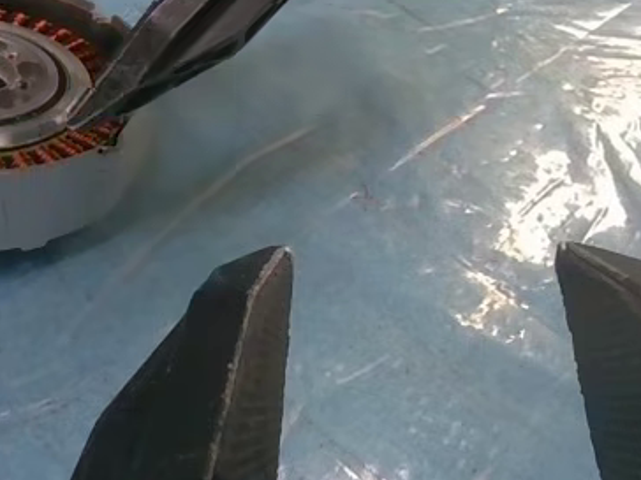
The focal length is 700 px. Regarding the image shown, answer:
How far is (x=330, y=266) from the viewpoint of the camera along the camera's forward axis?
20.6 centimetres

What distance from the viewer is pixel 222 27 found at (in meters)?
0.15

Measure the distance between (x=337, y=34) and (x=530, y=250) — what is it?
0.450ft

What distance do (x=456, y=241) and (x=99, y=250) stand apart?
0.11m

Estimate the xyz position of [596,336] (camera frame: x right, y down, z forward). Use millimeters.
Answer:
(36, 13, 90)

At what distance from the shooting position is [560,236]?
24.7cm

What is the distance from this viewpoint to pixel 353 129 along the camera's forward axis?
26.0 cm

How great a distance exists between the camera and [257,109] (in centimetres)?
25.1

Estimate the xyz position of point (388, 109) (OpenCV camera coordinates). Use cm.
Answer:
(2.7, -5.2, 27.6)

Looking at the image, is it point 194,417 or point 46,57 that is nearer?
point 194,417

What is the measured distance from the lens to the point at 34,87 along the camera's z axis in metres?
0.17

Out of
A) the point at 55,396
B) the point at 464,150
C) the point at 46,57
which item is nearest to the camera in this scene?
the point at 55,396

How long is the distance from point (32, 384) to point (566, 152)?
226mm

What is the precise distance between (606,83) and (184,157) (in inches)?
9.41

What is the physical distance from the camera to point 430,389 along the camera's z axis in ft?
0.60

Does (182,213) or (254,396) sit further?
(182,213)

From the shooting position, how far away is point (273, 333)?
9.3 centimetres

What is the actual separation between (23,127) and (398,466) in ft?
0.39

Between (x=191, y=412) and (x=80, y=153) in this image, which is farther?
(x=80, y=153)

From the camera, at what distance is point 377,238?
221 mm

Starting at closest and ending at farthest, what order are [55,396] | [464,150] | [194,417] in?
[194,417]
[55,396]
[464,150]

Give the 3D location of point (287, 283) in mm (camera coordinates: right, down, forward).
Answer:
(-5, 6, 103)

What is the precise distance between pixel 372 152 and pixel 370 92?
0.04m
